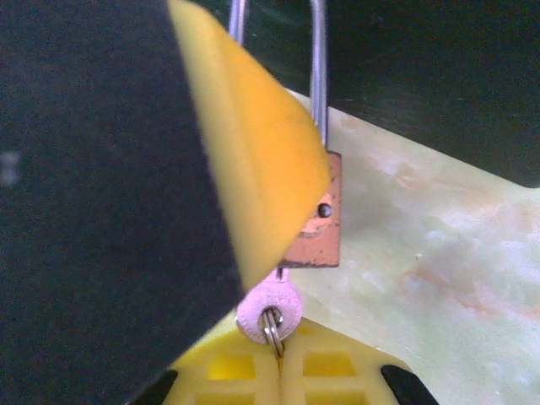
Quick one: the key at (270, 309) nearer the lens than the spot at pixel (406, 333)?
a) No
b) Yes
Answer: b
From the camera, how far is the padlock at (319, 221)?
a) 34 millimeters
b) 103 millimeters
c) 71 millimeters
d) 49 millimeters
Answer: c
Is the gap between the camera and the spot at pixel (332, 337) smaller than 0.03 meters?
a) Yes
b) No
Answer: b
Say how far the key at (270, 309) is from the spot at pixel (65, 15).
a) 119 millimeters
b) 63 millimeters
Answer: b
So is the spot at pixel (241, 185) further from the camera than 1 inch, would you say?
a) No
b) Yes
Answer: b
